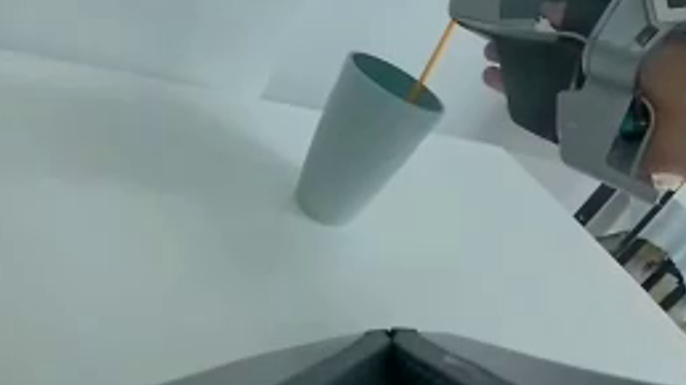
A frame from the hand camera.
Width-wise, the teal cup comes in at 6.8 cm.
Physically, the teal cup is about 13.6 cm in length.
